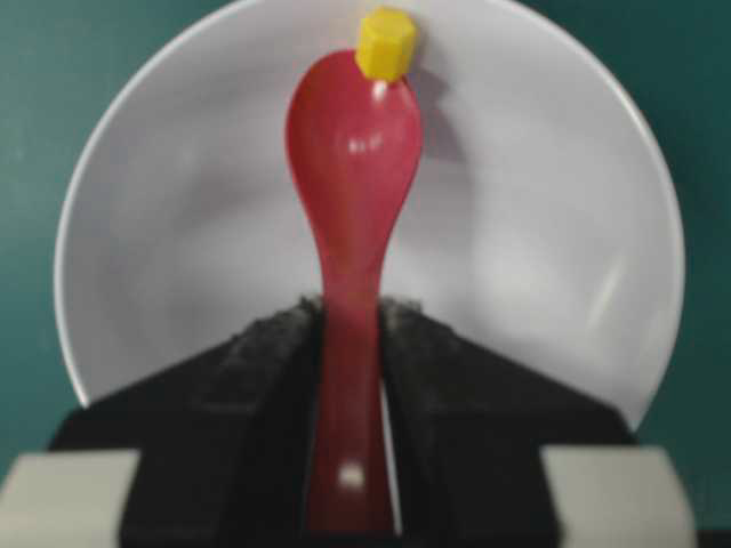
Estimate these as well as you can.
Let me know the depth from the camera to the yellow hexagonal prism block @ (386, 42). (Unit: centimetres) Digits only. 18.5
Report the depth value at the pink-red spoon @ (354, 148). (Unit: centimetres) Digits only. 18.4
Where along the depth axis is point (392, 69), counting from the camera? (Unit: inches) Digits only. 7.5
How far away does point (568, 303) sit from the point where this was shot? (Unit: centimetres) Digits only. 21.5
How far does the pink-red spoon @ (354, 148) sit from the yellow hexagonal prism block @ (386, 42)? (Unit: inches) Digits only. 1.1
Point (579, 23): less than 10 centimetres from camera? no
